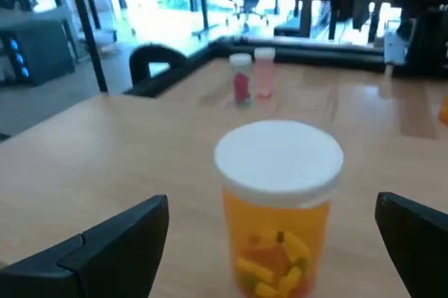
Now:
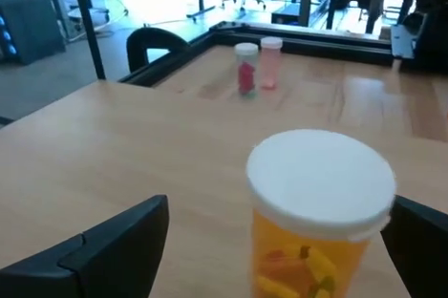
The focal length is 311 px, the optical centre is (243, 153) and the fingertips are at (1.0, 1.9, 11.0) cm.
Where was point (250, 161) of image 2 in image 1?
[219, 147]
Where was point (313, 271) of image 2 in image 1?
[288, 253]
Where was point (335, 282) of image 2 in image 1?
[307, 261]
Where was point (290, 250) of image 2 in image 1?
[268, 236]
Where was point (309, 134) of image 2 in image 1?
[276, 124]
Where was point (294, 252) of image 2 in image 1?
[272, 238]
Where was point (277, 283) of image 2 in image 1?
[255, 264]
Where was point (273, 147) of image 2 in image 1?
[242, 135]
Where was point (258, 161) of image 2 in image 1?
[227, 147]
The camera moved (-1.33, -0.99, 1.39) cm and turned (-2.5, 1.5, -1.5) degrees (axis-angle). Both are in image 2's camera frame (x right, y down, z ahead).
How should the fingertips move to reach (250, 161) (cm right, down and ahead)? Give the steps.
In image 1: (219, 147)
Lens distortion: small
Corrected for the turn = (219, 147) rotated by (2.5, -1.5, 1.5) degrees = (211, 133)
Shift in x = 211 − 250 = -39 px
Pixels from centre = 211 − 243 = -32 px
Depth = (focal length × move right − pixels from centre × move ahead) ÷ shift = (311 × (-1.33) − (-32) × 1.39) ÷ (-39) = (-413.63 − (-44.48)) ÷ (-39) = -369.15 ÷ (-39) = 9.5 cm
Right of the camera = (x − centre x) × depth ÷ focal length = (250 − 243) × 9.5 ÷ 311 = 0.2 cm
Down from the camera = (y − centre y) × depth ÷ focal length = (161 − 153) × 9.5 ÷ 311 = 0.2 cm
From the fingertips = (right, down, depth) − fingertips = (0.2, 0.2, 9.5) − (1.0, 1.9, 11.0) = (-0.8, -1.7, -1.5) cm
Between the fingers? no
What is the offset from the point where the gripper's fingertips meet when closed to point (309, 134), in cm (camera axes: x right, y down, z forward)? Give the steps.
In image 1: (276, 124)
Lens distortion: small
Corrected for the turn = (276, 124) rotated by (2.5, -1.5, 1.5) degrees = (269, 111)
Shift in x = 269 − 309 = -40 px
Pixels from centre = 269 − 243 = 26 px
Depth = (focal length × move right − pixels from centre × move ahead) ÷ shift = (311 × (-1.33) − 26 × 1.39) ÷ (-40) = (-413.63 − 36.14) ÷ (-40) = -449.77 ÷ (-40) = 11.2 cm
Right of the camera = (x − centre x) × depth ÷ focal length = (309 − 243) × 11.2 ÷ 311 = 2.4 cm
Down from the camera = (y − centre y) × depth ÷ focal length = (134 − 153) × 11.2 ÷ 311 = -0.7 cm
From the fingertips = (right, down, depth) − fingertips = (2.4, -0.7, 11.2) − (1.0, 1.9, 11.0) = (1.4, -2.6, 0.2) cm
Between the fingers? no
